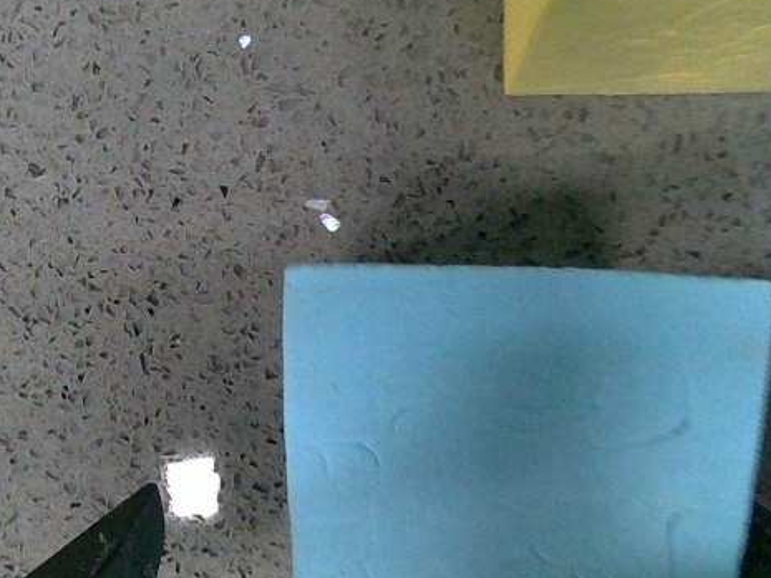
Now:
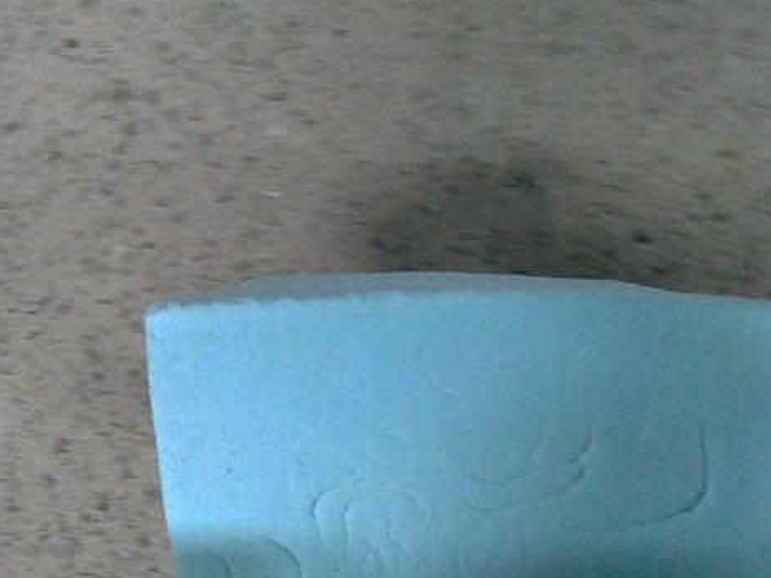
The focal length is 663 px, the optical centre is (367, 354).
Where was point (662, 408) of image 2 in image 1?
moved
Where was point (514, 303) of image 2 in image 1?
moved
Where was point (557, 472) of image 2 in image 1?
moved
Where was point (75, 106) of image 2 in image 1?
out of view
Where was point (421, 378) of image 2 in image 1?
moved
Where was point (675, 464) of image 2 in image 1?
moved
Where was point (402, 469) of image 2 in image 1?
moved
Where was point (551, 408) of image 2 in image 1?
moved
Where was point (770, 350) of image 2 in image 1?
moved
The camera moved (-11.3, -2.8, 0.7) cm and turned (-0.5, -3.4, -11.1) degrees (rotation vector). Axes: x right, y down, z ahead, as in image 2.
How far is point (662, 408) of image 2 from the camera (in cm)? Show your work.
Same point in image 1: it moved, so can't triangulate
Depth by eye ≈ 5.7 cm
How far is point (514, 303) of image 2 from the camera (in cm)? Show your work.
Same point in image 1: it moved, so can't triangulate
Depth by eye ≈ 5.6 cm
